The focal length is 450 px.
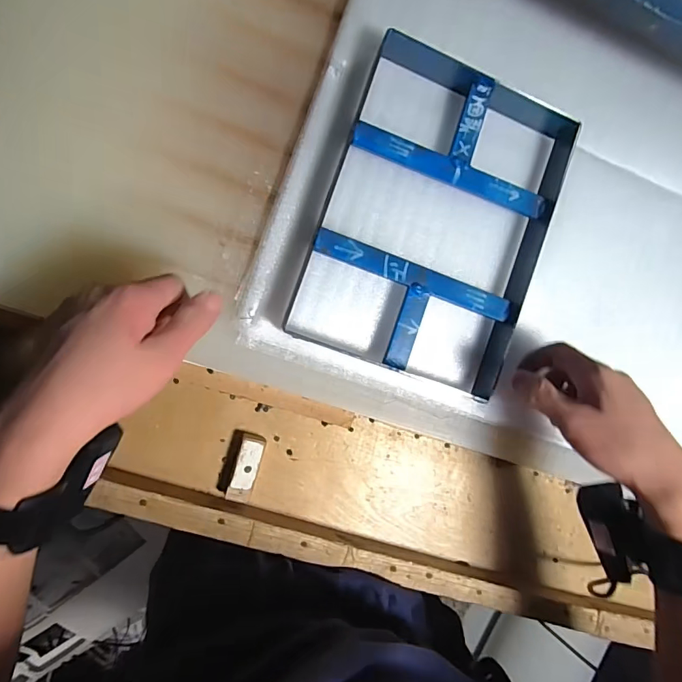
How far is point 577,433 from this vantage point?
321mm

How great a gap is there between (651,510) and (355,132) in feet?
1.15

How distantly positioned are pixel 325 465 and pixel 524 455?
20.7cm

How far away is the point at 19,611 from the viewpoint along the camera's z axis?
0.27 m

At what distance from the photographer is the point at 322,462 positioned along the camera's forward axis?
16.79 inches

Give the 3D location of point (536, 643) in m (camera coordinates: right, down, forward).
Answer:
(0.555, 0.859, 1.278)

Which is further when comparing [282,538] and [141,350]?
[282,538]

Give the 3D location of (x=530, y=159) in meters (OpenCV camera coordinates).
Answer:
(0.180, -0.173, 0.431)

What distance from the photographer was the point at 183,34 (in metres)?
0.38

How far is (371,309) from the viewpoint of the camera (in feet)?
1.32

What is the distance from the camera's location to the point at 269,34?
403mm

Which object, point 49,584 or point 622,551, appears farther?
point 49,584

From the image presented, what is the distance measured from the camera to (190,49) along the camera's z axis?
1.261ft

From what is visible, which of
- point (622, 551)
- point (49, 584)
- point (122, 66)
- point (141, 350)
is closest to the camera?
point (141, 350)

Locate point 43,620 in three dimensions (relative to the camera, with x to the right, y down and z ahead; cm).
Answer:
(-48.4, 45.6, 72.8)

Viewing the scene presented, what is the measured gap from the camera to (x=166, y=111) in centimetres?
38.0

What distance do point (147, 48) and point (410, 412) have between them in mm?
385

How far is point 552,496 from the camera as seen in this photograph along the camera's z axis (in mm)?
477

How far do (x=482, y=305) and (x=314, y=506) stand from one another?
0.24 meters

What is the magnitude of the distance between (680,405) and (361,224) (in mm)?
409

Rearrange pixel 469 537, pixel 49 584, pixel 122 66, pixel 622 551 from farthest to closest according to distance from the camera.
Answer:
pixel 49 584 → pixel 469 537 → pixel 122 66 → pixel 622 551

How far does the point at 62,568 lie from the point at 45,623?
0.342 feet
